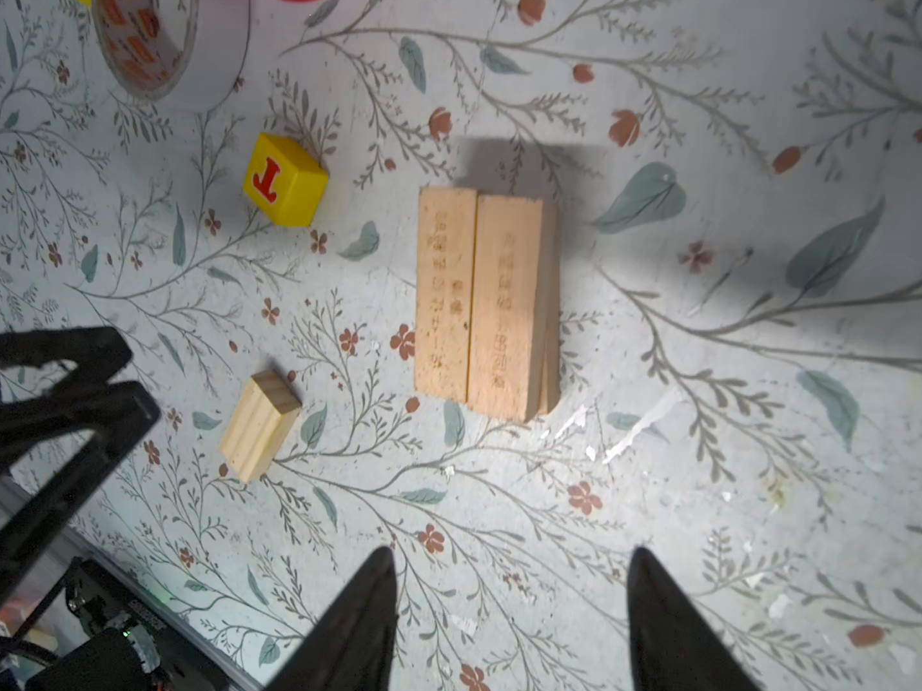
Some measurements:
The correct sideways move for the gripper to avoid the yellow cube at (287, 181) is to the right.
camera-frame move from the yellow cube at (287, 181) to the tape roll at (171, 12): 86 millimeters left, 101 millimeters up and 42 millimeters forward
